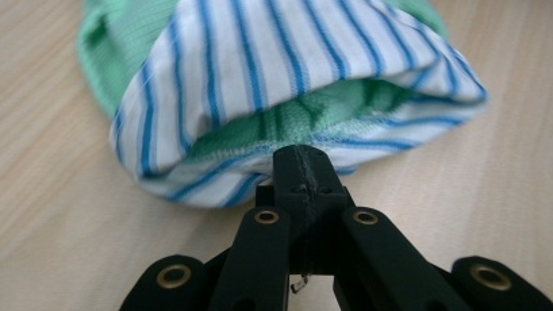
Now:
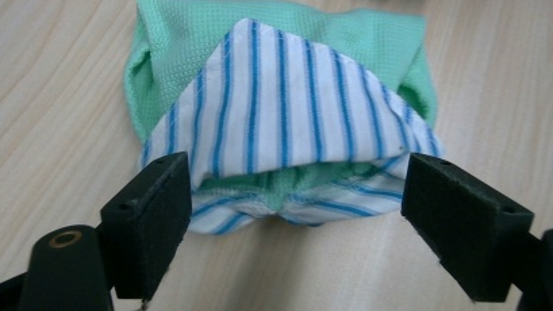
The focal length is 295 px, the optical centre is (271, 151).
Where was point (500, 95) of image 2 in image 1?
[533, 76]
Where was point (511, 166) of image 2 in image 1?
[546, 157]
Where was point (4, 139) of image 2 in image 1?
out of view
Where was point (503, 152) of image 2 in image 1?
[536, 139]
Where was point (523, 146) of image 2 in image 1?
out of view
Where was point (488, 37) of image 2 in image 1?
[520, 15]
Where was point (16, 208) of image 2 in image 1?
out of view
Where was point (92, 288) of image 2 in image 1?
on the gripper
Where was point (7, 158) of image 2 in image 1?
out of view
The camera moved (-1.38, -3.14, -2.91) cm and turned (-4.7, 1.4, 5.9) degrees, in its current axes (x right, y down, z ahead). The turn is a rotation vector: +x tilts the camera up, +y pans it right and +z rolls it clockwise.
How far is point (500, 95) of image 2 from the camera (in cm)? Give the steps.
In image 1: (533, 76)
Lens distortion: small
With the camera's turn undone = (533, 76) rotated by (4.7, -1.4, -5.9) degrees = (517, 25)
Parallax in y = 25 - 95 = -70 px
Pixels from centre = 25 - 151 = -126 px
Depth = (focal length × move down - pixels from centre × move ahead) / parallax = (295 × (-3.14) - (-126) × (-2.91)) / (-70) = (-926.3 - 366.66) / (-70) = -1292.96 / (-70) = 18.5 cm
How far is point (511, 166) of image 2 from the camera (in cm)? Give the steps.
In image 1: (546, 157)
Lens distortion: small
With the camera's turn undone = (546, 157) rotated by (4.7, -1.4, -5.9) degrees = (532, 105)
Parallax in y = 105 - 166 = -61 px
Pixels from centre = 105 - 151 = -46 px
Depth = (focal length × move down - pixels from centre × move ahead) / parallax = (295 × (-3.14) - (-46) × (-2.91)) / (-61) = (-926.3 - 133.86) / (-61) = -1060.16 / (-61) = 17.4 cm
